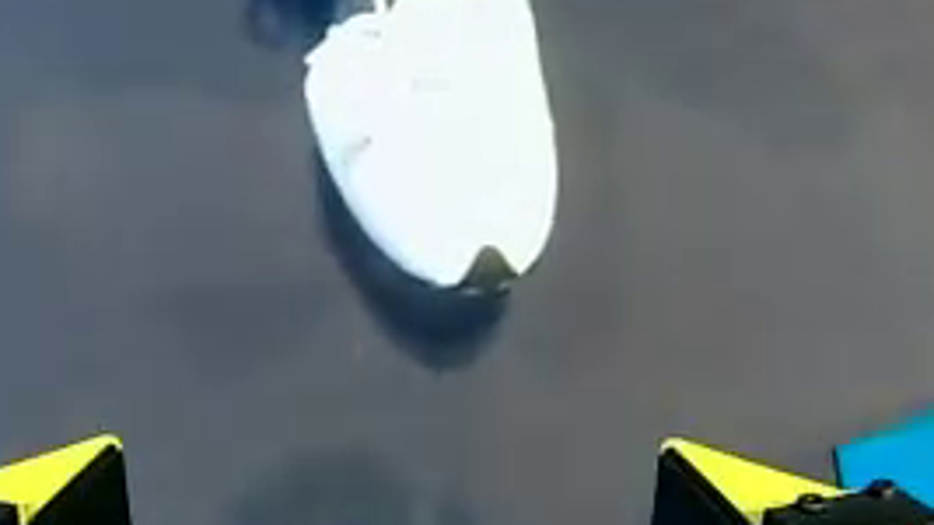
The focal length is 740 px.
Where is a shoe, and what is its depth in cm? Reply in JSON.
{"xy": [428, 96], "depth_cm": 31.0}
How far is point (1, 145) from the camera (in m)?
0.437
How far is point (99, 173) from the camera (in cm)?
43.4
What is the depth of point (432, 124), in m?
0.308
